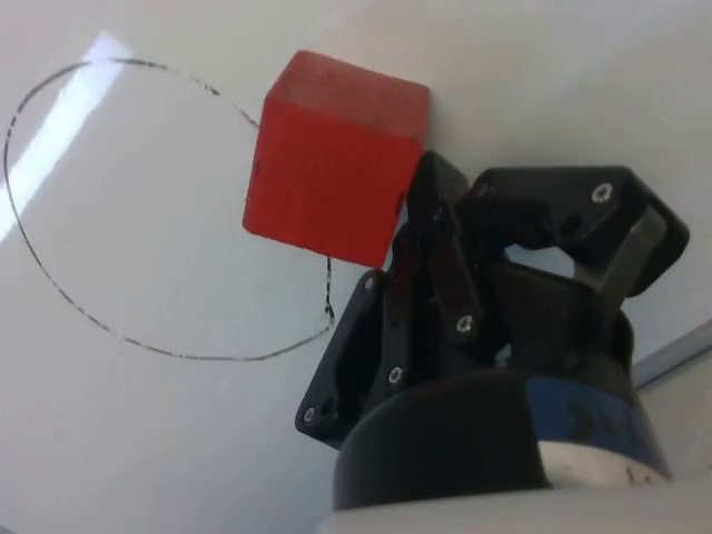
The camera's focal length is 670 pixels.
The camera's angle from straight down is 35 degrees.
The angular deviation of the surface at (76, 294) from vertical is 90 degrees.
